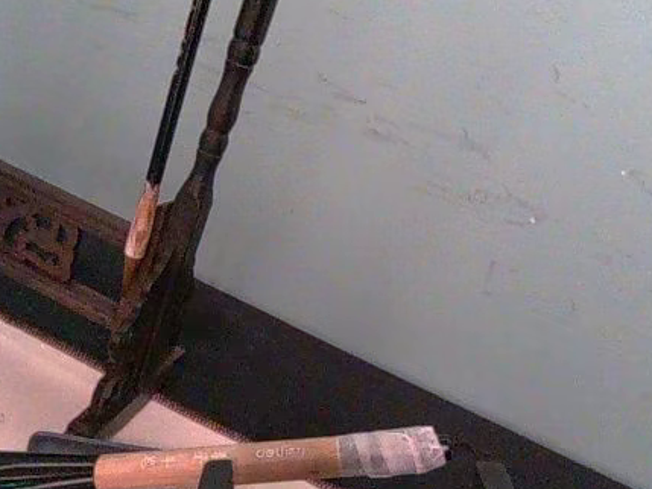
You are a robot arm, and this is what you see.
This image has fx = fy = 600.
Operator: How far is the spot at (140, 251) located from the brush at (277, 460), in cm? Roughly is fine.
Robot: That's roughly 14cm.
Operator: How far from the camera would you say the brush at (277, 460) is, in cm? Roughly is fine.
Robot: Estimated at 19cm.
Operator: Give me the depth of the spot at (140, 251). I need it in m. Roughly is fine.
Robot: Somewhere near 0.28m.
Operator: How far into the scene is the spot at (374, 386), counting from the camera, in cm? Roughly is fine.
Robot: Roughly 44cm.
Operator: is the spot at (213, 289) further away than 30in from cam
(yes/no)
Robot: no
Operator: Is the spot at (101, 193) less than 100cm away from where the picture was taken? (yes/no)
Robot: yes
